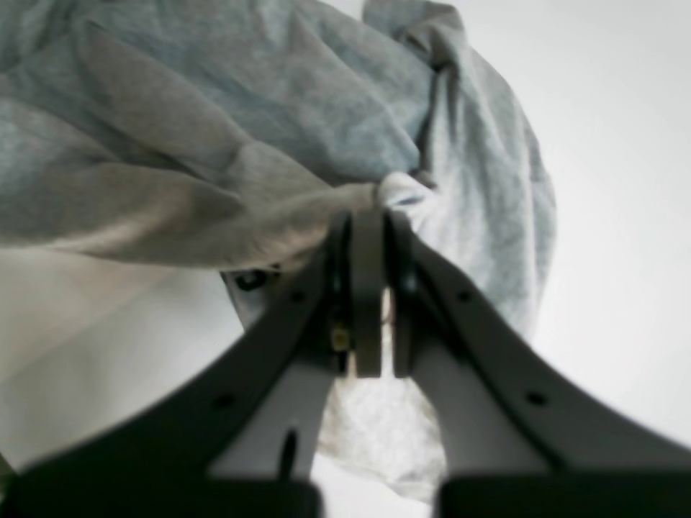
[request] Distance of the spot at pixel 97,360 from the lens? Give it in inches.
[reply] 12 in.
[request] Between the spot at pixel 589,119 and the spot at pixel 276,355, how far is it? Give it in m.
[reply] 0.42 m.
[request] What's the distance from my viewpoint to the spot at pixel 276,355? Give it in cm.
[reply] 7 cm.
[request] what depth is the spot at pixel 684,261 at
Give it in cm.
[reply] 34 cm.
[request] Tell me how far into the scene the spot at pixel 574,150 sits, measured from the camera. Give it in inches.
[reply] 14 in.
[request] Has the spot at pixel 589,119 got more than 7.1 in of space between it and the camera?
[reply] Yes.
